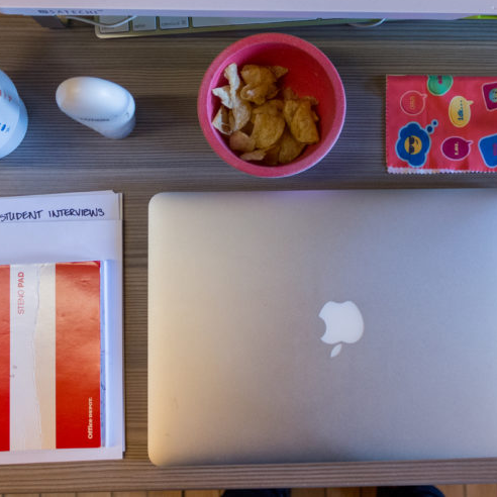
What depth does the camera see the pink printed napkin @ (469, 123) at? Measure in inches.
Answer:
23.7
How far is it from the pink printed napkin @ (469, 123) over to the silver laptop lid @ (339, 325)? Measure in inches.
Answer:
8.4
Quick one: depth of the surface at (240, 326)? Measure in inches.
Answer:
21.2
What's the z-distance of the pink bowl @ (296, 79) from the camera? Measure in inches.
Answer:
22.5
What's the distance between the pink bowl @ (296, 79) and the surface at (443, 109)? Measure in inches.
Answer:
5.4
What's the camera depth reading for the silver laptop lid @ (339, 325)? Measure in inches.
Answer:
21.1
